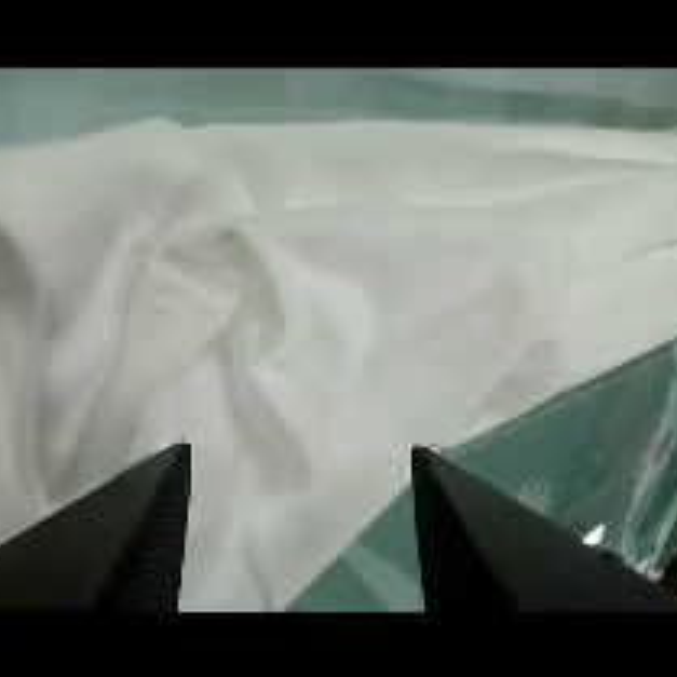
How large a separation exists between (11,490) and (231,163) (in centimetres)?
10.2

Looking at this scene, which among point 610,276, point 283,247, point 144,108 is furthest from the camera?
point 610,276

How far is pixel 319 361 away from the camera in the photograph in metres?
0.270

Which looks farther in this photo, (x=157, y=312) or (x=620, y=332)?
(x=620, y=332)

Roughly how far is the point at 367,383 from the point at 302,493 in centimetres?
4.9

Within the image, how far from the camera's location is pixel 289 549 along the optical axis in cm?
30.3

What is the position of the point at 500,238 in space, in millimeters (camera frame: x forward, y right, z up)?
(335, 69, 43)

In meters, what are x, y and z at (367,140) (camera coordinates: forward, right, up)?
(0.246, 0.009, 0.062)

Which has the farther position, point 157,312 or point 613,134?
point 613,134

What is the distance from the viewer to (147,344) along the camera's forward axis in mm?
209

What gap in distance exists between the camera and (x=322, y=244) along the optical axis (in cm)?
24.9

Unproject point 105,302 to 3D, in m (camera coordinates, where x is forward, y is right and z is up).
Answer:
(0.193, -0.058, 0.009)

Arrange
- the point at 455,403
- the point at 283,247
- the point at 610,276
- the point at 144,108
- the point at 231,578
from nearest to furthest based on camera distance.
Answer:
the point at 144,108, the point at 283,247, the point at 231,578, the point at 455,403, the point at 610,276

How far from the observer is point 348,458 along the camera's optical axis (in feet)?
1.016

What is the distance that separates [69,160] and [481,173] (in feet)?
0.588

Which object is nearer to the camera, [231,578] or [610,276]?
[231,578]

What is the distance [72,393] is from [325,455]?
121 mm

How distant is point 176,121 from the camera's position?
18.9cm

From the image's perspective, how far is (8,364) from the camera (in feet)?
0.586

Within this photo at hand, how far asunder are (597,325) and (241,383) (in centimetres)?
29.3

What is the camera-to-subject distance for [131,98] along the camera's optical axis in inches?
6.98

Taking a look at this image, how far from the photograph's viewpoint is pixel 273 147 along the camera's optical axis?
0.217 m

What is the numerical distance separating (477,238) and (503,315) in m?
0.056
